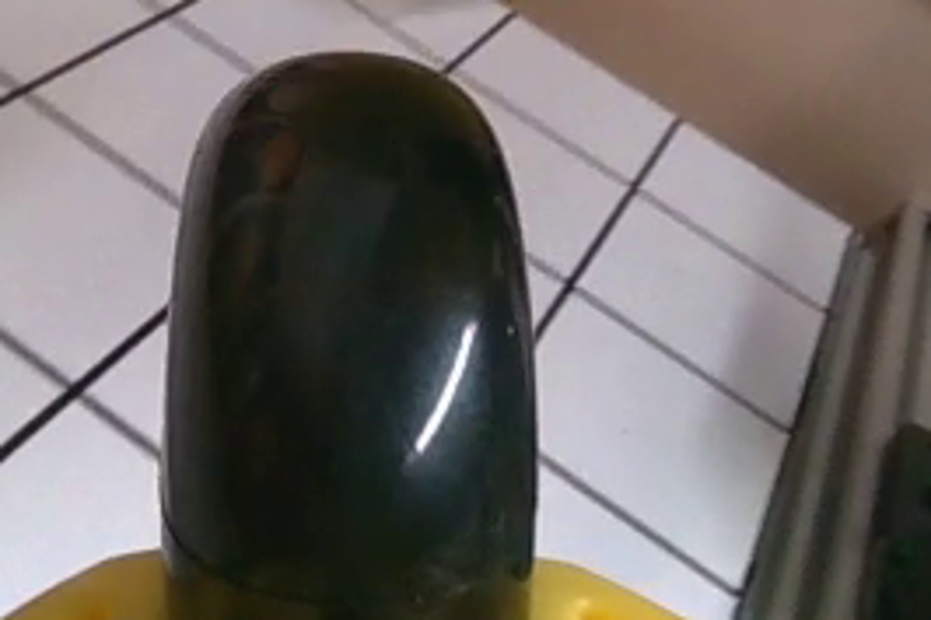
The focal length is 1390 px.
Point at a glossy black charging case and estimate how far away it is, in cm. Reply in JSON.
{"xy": [344, 457], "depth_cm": 6.9}
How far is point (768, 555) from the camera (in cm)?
46.2
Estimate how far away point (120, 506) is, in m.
0.375
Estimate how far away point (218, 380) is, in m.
0.073
